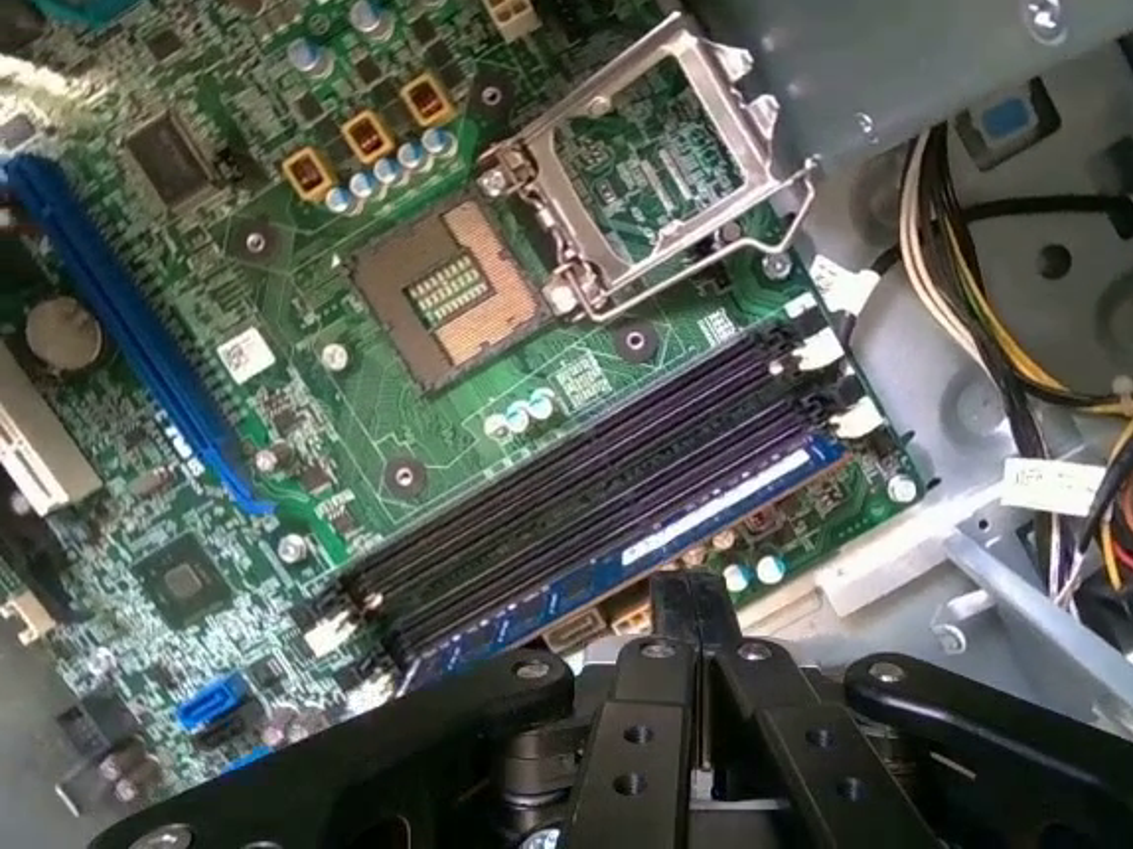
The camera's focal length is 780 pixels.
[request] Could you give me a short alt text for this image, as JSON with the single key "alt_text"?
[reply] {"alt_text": "A black gripper over a green circuit board inside an open computer case"}
[request] need width of the open processor socket at (447, 289)
Use cm. Just the number.
[reply] 3.9
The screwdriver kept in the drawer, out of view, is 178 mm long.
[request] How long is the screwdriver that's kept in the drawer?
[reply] 178 mm
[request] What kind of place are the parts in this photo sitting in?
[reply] They are inside an open grey metal computer case.
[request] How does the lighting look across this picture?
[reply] Bright, with some glare
